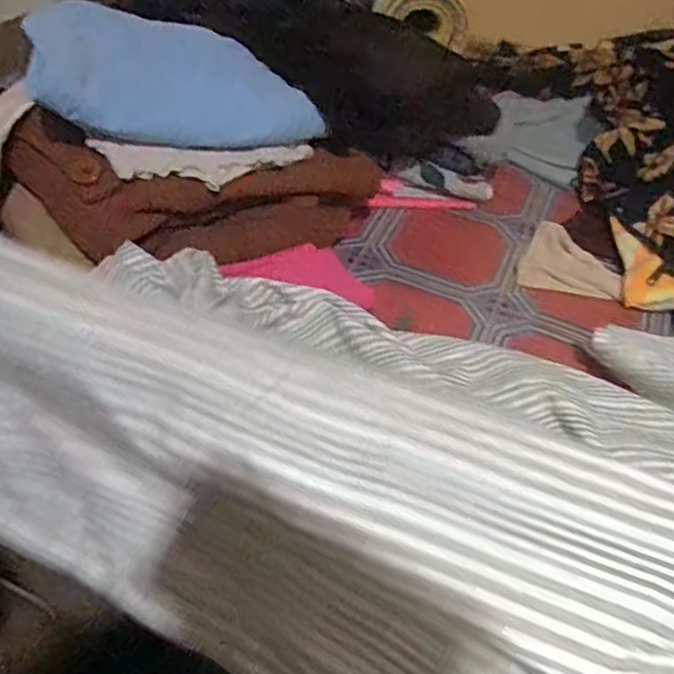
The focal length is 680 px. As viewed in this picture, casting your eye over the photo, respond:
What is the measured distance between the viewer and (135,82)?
2.014ft

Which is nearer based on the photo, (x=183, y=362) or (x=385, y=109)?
(x=183, y=362)

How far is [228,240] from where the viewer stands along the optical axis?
69.1cm

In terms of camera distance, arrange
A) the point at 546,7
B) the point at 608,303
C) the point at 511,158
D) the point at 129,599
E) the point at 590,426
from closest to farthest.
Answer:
the point at 129,599
the point at 590,426
the point at 608,303
the point at 511,158
the point at 546,7

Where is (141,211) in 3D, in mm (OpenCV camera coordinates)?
(-178, -114, 611)

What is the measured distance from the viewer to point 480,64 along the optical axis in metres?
1.12

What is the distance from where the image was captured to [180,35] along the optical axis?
0.67 m

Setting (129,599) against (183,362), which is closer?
(183,362)

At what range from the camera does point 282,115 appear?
26.71 inches

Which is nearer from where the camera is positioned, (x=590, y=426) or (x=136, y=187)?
(x=590, y=426)

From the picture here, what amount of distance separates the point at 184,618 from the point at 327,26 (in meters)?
0.89

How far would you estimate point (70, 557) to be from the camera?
35.6 cm

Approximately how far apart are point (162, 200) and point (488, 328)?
362 millimetres

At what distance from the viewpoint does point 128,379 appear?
27.8 cm

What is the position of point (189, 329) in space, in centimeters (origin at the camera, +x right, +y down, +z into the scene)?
(-6.6, -0.4, 30.1)

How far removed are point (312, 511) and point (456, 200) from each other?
71.4 centimetres

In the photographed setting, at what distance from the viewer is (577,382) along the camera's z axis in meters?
0.53

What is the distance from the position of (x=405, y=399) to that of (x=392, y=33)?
870mm

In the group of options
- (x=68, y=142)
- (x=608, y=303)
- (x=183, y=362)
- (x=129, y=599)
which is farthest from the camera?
(x=608, y=303)

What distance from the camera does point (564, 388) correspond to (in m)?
0.52

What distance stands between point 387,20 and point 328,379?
92.0cm

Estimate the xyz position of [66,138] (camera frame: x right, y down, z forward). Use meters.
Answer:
(-0.258, -0.188, 0.636)

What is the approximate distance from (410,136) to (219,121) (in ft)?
1.00
